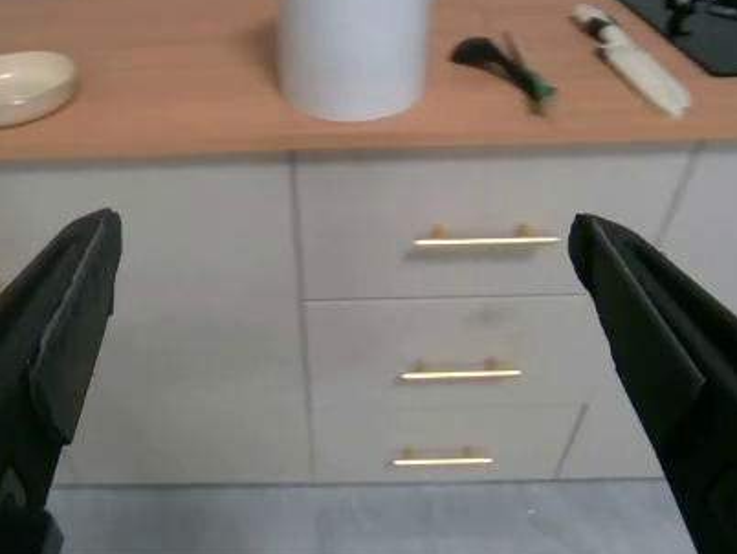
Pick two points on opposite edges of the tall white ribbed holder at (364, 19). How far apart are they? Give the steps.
True span ≈ 12.8 cm
Edges: (281, 19), (428, 19)
Span in pixels = 428 - 281 = 147 px
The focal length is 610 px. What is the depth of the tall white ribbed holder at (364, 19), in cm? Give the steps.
Distance = focal length · true span / span in pixels = 610 · 12.8 / 147 = 53.1 cm
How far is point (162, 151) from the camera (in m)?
0.548
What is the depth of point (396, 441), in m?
0.892
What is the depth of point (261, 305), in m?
0.705
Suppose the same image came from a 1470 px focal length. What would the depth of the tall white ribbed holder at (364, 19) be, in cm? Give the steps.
Distance = focal length · true span / span in pixels = 1470 · 12.8 / 147 = 128.0 cm
